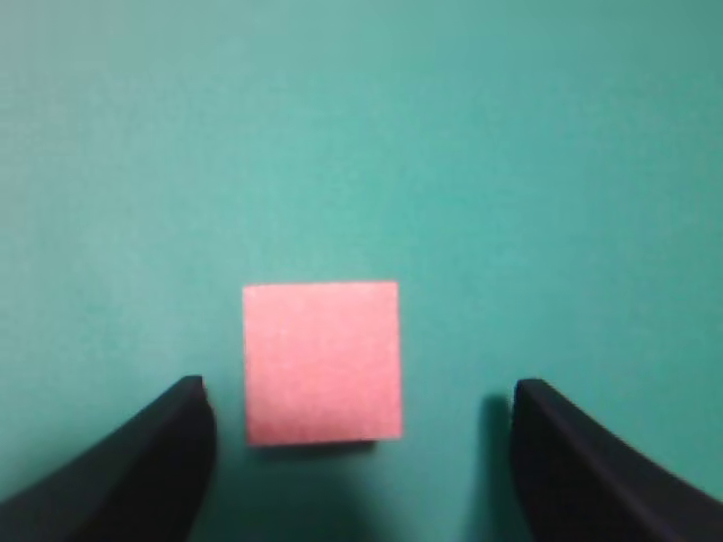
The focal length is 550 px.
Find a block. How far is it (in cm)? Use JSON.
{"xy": [320, 341], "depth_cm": 10.7}
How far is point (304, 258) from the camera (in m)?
0.135
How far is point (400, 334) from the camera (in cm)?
13.7
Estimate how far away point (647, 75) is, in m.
0.149
